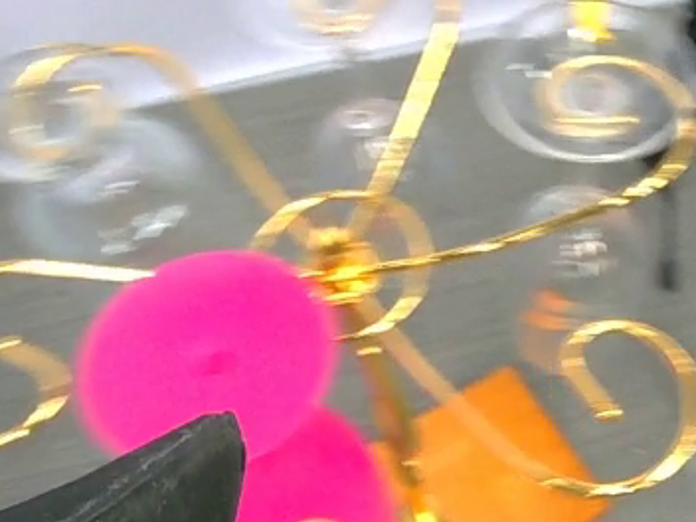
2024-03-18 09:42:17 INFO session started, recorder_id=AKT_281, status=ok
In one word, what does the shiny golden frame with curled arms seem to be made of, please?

Metal

Does the spot at (234, 329) or the spot at (487, 325) sit farther from the camera?

the spot at (487, 325)

Depth to the rack near (347, 263), please.

about 28.0 cm

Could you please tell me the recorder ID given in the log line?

The recorder ID in the log line is AKT_281.

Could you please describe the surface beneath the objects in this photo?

The objects are above a dark grey surface, with a paler area beyond it.

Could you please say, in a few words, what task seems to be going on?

Possibly handling items on a rack

